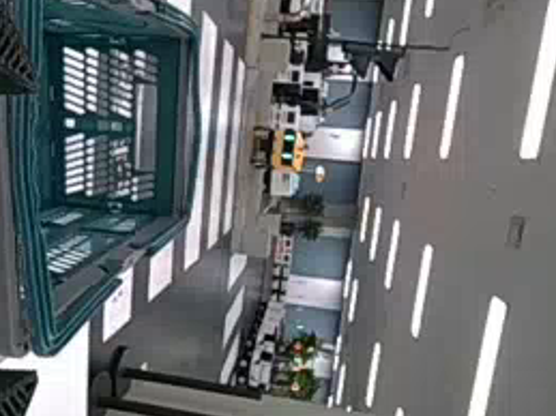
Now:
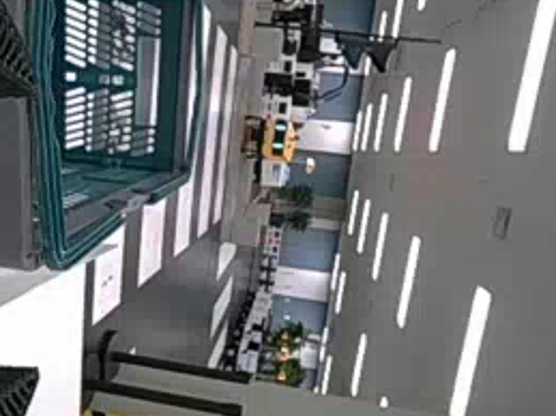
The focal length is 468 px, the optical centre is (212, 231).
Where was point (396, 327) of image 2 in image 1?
[410, 336]
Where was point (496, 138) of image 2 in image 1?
[508, 146]
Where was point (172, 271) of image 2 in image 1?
[183, 282]
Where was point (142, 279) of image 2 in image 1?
[153, 294]
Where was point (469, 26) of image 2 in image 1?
[477, 34]
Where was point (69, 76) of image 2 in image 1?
[69, 122]
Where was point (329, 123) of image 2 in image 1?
[338, 131]
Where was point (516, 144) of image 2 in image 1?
[528, 152]
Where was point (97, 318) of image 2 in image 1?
[108, 334]
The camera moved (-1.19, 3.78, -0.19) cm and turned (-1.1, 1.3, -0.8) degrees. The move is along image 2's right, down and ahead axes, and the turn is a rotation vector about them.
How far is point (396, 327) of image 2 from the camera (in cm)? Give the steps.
Same point in image 1: (410, 336)
Lens distortion: small
Corrected for the turn = (410, 336) rotated by (1.1, -1.3, 0.8) degrees = (395, 328)
Shift in x = 395 - 396 = -1 px, too small to triangulate
Depth by eye ≈ 655.8 cm
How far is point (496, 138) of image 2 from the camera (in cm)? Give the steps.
Same point in image 1: (508, 146)
Lens distortion: small
Corrected for the turn = (508, 146) rotated by (1.1, -1.3, 0.8) degrees = (496, 142)
Shift in y = 142 - 138 = 4 px, too small to triangulate
Depth by eye ≈ 409.9 cm
